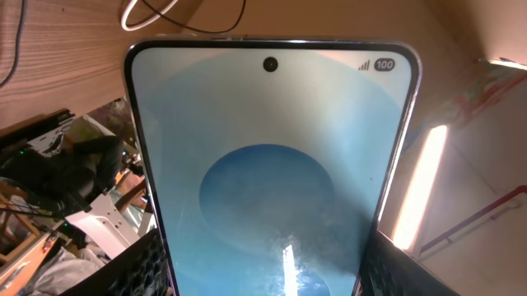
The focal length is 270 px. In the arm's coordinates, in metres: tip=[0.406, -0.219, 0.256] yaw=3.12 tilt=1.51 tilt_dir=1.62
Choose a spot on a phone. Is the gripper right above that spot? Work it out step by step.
Phone: at (272, 117)
Going straight down, the gripper lands: above the picture
Gap right in the picture ≈ 0.039 m
Gap up in the picture ≈ 0.010 m (as if seen from straight overhead; perspective puts the point's pixel below the landing spot)
Picture right, in the arm's axes = (cos(yaw), sin(yaw)) = (cos(3.12), sin(3.12)) = (-1.000, 0.022)
Picture up, in the arm's axes = (-sin(yaw), cos(yaw)) = (-0.022, -1.000)
Move = gap right × picture right + gap up × picture up = 0.039 × (-1.000, 0.022) + 0.010 × (-0.022, -1.000) = (-0.039, -0.009) m
New position = tip + move = (0.406, -0.219) + (-0.039, -0.009) = (0.367, -0.228) m
Distance to move = √((-0.039)² + (-0.009)²) = 0.040 m
Lined up (within 0.02 m)? 0.040 ≥ 0.02, so no
